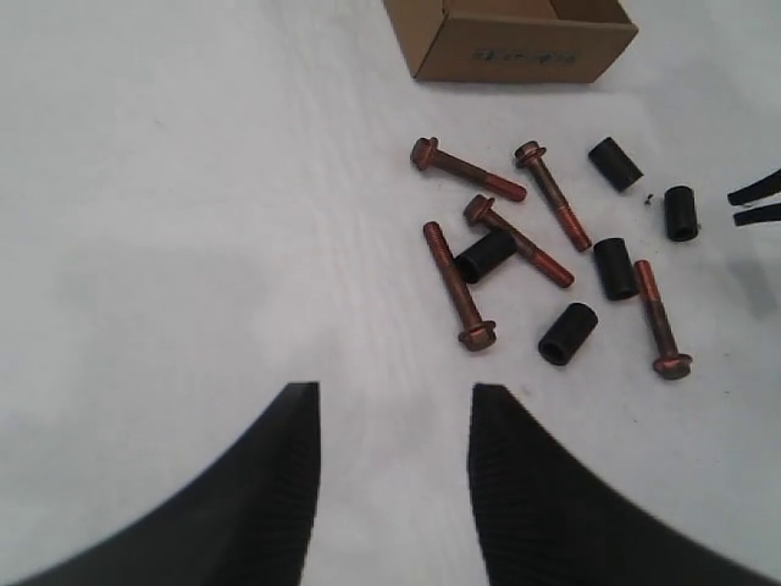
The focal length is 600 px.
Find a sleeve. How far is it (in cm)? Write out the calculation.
Location: (680, 211)
Opposite edges: (675, 187), (684, 240)
Span in the image = sqrt((684 - 675)^2 + (240 - 187)^2) = 54 px
Physical span: about 3.6 cm
Depth = focal length * physical span / span in the image = 600 * 3.6 / 54 = 40.0 cm
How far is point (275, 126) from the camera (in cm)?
35.1
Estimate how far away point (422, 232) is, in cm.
34.9
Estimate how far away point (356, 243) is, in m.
0.330
